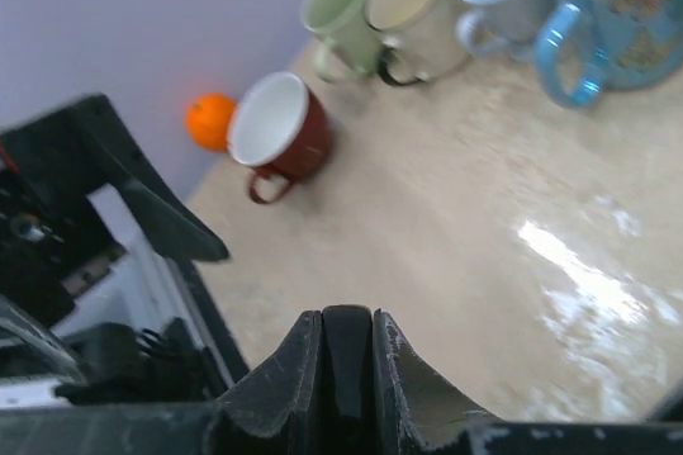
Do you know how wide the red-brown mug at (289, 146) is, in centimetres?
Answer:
About 11 centimetres.
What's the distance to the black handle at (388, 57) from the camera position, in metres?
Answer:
About 0.46 metres from the camera.
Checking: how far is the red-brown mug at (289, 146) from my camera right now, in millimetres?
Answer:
508 millimetres or so.
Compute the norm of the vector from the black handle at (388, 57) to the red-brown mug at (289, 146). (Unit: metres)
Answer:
Roughly 0.13 metres.
